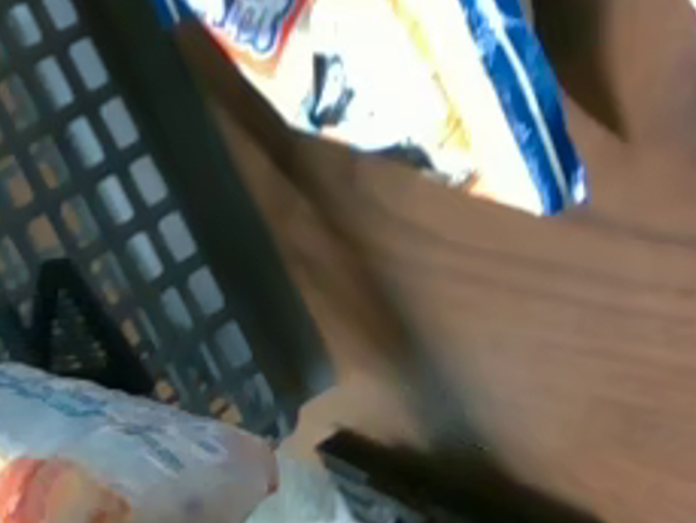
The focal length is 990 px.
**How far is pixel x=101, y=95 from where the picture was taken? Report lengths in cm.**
51.5

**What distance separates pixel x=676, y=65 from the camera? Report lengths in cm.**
24.7

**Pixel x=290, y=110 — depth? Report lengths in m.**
0.280

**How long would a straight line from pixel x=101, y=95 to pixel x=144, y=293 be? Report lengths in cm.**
11.0

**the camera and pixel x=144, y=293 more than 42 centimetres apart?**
yes

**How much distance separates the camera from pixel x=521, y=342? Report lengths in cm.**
38.6

